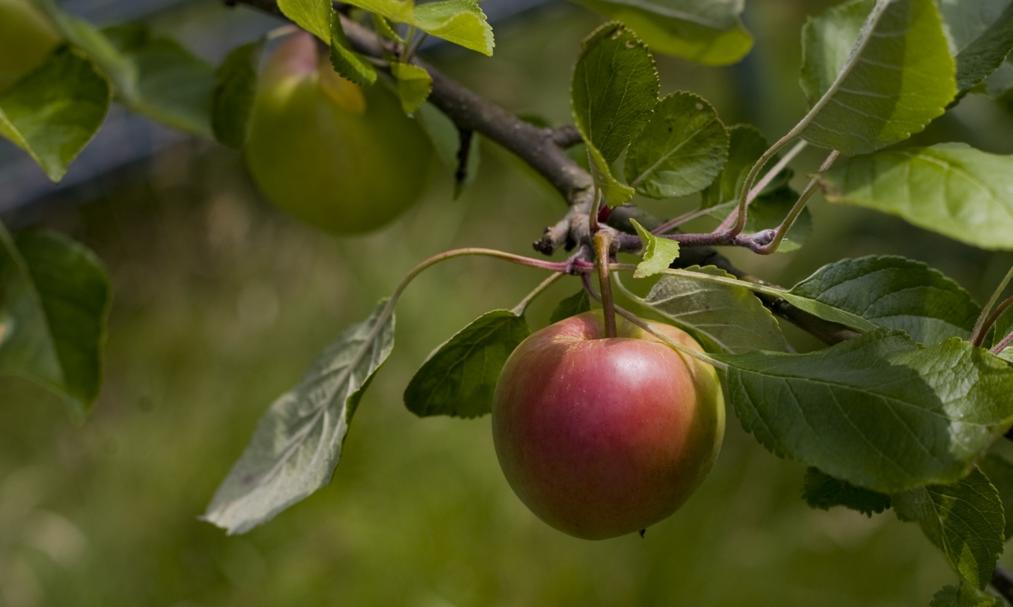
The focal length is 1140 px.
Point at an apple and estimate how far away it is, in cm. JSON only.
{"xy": [606, 424], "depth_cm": 26.8}
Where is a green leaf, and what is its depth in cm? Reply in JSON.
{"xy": [303, 429], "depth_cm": 33.7}
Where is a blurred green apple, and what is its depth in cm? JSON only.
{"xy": [332, 144], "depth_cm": 39.8}
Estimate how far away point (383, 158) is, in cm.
40.5
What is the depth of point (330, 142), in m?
0.398
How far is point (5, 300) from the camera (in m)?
0.409
